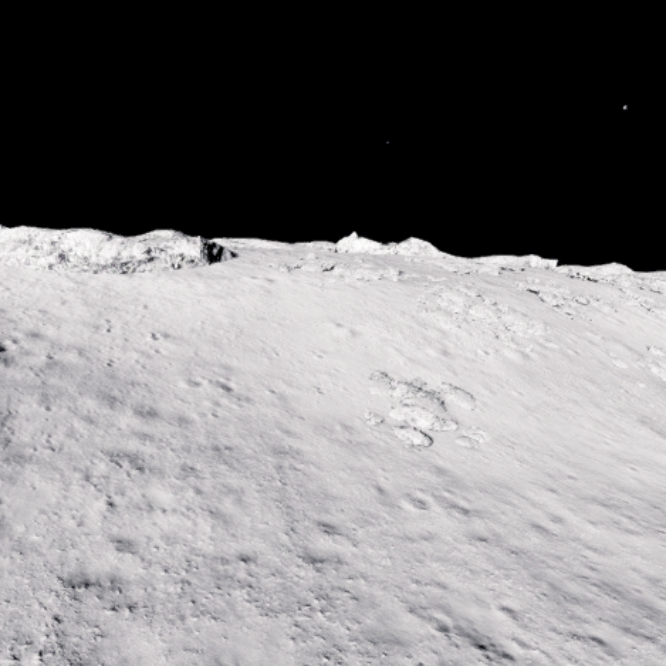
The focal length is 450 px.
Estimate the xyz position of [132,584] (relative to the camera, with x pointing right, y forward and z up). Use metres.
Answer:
(-3.41, 8.33, -4.35)

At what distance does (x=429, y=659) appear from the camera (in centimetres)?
747

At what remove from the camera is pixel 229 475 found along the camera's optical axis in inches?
471

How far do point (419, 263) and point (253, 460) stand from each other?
30.4 metres

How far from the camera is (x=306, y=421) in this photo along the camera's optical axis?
15265 mm

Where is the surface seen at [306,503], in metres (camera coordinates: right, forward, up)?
(-0.60, 11.27, -4.15)

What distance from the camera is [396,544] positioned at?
10.3m

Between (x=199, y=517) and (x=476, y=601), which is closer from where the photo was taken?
(x=476, y=601)

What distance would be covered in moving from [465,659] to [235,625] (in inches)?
152

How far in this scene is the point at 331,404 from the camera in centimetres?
1673

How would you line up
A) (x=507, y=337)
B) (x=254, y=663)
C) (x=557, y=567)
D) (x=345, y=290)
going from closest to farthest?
(x=254, y=663)
(x=557, y=567)
(x=507, y=337)
(x=345, y=290)

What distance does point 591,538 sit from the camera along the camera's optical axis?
11408 mm

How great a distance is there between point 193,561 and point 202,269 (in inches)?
963

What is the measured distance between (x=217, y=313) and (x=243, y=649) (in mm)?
18209

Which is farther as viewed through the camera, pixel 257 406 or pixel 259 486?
pixel 257 406

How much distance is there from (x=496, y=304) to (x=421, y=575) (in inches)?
918

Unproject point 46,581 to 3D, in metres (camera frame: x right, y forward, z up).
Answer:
(-4.68, 8.09, -4.10)

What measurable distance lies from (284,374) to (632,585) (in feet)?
42.4

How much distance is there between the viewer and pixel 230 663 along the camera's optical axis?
23.2 ft

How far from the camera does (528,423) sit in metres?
17.4

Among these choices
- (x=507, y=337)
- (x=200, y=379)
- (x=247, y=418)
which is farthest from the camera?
(x=507, y=337)

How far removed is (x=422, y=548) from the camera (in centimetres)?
1024

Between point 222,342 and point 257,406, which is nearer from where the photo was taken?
point 257,406
